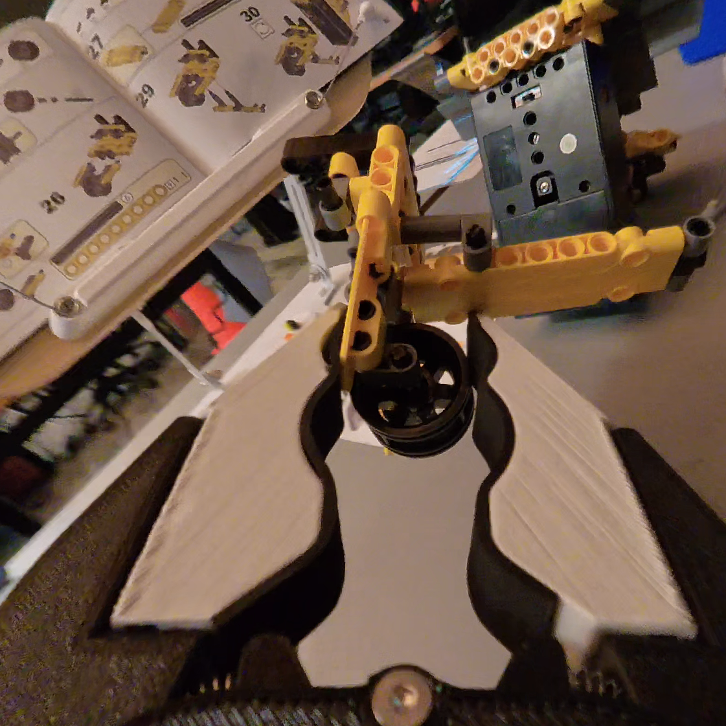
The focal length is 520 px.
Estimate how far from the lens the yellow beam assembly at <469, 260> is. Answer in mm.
The camera is 130 mm from the yellow beam assembly at <469, 260>.
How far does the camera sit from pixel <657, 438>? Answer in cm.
Its depth is about 17.3 cm.
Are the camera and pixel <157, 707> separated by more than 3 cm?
yes
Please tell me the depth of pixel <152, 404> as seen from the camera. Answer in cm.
The depth is 349.1 cm.
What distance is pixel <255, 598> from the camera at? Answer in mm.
It's about 66 mm away.
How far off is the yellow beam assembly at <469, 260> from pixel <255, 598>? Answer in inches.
Straight line: 3.7 in.
